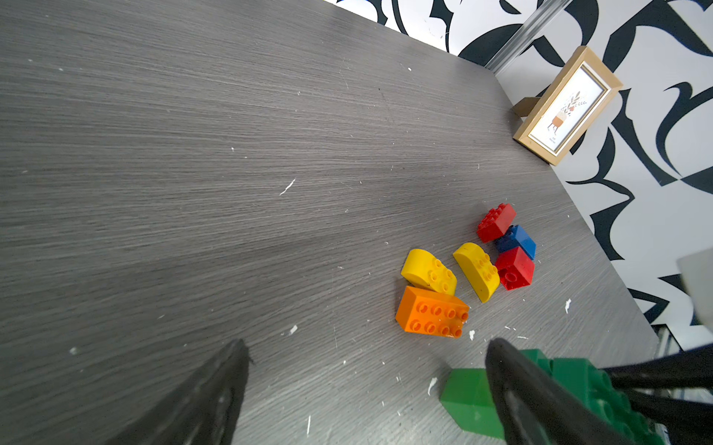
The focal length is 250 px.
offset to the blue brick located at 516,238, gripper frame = right by 8.1 in; down by 3.6 in; forward by 8.8 in
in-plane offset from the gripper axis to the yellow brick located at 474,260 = right by 5.1 in; down by 3.5 in
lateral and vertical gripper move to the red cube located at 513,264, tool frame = right by 7.3 in; down by 4.1 in
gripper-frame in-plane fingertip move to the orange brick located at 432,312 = right by 2.4 in; down by 3.3 in
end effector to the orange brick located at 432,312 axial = 3.8 in
